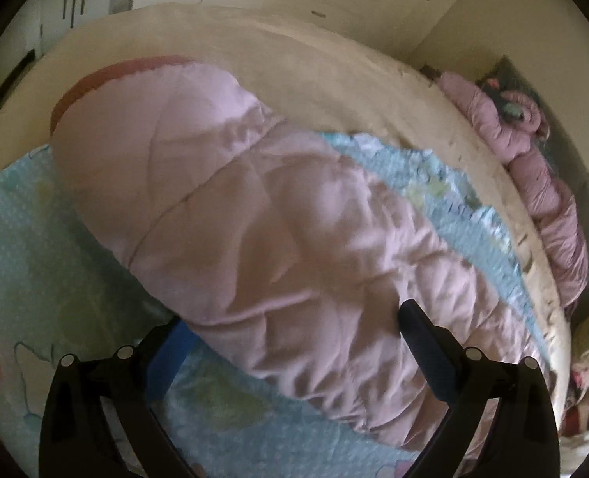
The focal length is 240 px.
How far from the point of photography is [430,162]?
0.896ft

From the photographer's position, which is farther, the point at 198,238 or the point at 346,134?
the point at 346,134

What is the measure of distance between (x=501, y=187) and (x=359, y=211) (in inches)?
31.07

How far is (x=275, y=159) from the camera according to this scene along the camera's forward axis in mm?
130

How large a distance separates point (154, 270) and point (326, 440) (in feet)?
0.398

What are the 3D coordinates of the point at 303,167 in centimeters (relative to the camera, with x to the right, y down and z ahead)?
(0.5, -4.0, 13.1)

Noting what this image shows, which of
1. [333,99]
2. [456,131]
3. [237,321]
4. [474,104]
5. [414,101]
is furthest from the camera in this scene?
[474,104]

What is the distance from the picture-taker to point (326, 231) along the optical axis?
4.63 inches

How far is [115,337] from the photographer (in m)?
0.084

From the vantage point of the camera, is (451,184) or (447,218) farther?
(451,184)

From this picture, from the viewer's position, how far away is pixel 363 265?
11.8cm

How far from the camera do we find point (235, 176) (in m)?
0.112

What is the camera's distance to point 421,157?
0.908ft

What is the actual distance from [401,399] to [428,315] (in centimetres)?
5.8

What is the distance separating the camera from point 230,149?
0.119m

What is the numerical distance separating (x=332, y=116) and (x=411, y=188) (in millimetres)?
118

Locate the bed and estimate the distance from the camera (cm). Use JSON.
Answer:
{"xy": [501, 184], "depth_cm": 58.9}

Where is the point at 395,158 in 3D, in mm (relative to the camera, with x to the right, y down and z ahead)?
(114, -91, 243)
